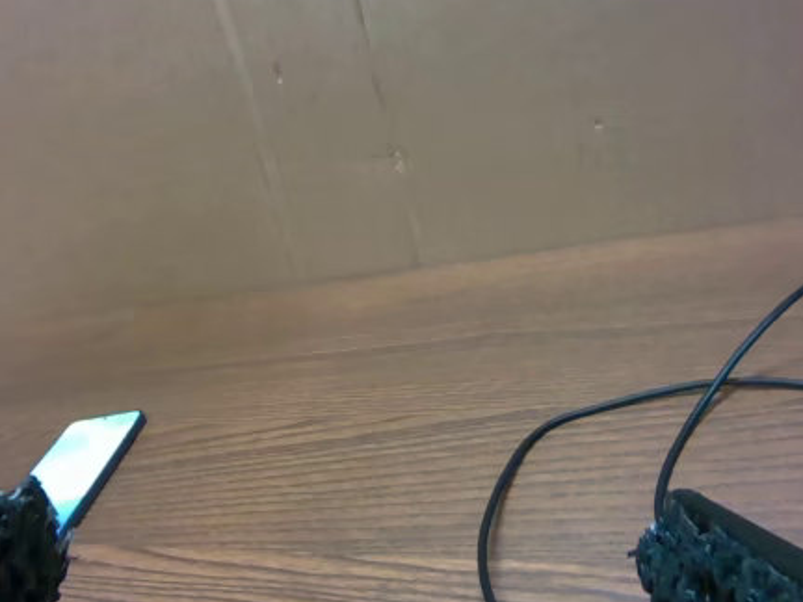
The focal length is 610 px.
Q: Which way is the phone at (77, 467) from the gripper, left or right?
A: left
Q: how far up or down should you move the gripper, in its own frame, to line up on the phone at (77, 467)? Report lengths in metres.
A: down: 0.244 m
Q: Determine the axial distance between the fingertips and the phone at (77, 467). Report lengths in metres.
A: 0.297 m
